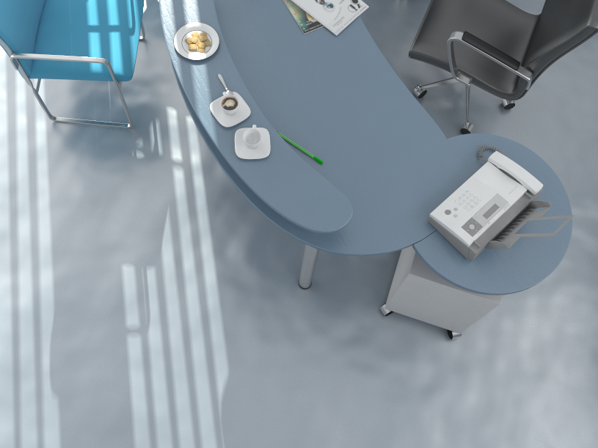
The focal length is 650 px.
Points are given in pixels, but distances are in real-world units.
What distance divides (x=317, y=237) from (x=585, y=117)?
6.29 feet

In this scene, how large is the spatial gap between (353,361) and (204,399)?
0.66 m

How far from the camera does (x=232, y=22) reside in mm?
2552

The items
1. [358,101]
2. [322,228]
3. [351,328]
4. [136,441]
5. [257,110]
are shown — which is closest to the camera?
[322,228]

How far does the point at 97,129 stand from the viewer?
3.20m

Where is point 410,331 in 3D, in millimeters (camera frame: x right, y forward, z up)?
(503, 2911, -486)

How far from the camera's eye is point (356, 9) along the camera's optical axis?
2594mm

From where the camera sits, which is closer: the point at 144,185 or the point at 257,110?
the point at 257,110

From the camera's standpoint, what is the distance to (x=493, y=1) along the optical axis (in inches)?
121

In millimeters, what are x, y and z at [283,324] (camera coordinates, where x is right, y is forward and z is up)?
(-68, 2899, -448)

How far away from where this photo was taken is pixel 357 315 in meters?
2.93

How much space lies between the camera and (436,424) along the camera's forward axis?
2.77 metres

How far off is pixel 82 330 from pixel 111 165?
80 cm

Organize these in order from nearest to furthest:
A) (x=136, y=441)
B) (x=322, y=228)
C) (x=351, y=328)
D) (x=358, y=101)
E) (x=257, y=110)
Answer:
(x=322, y=228)
(x=257, y=110)
(x=358, y=101)
(x=136, y=441)
(x=351, y=328)

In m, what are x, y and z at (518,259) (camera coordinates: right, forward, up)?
(0.77, 2.25, -0.12)

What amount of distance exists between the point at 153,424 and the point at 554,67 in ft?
8.85

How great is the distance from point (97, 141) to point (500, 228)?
1972mm

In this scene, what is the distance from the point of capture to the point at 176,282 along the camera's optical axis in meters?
2.95

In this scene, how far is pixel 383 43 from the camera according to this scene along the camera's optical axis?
3470 mm

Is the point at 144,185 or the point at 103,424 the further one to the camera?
the point at 144,185

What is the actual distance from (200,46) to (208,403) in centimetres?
146

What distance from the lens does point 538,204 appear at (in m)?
2.23

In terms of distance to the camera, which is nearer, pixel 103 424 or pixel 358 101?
pixel 358 101
